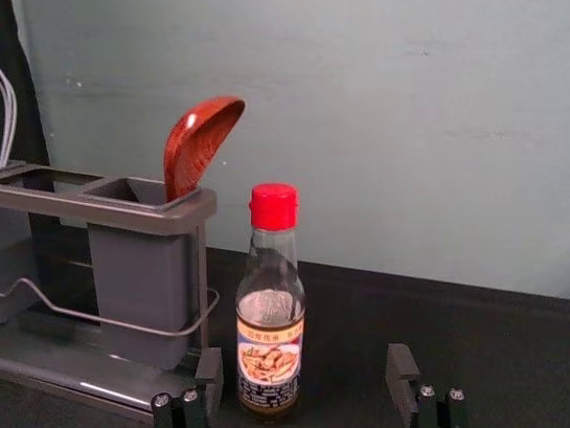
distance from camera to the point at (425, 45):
69 centimetres
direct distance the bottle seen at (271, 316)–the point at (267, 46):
61 centimetres
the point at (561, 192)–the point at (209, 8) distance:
70 centimetres
